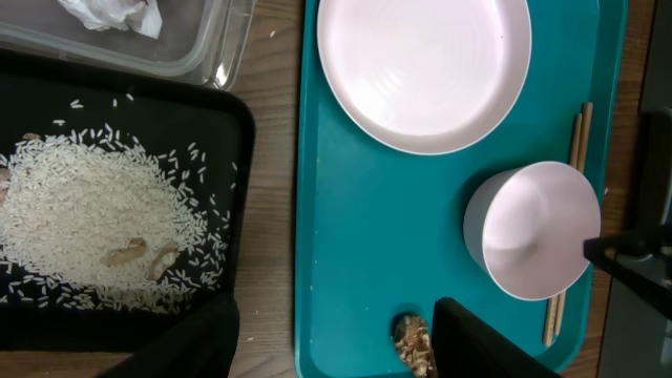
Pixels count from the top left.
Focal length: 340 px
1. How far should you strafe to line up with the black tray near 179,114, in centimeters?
Left: 11.8 cm.
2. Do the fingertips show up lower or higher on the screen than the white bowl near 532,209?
Lower.
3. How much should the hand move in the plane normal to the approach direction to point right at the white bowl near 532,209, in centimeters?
Right: 19.0 cm and down: 8.9 cm.
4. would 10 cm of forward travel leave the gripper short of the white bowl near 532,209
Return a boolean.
True
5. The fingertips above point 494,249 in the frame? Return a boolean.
False.
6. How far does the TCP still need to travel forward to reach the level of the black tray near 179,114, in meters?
0.183 m.
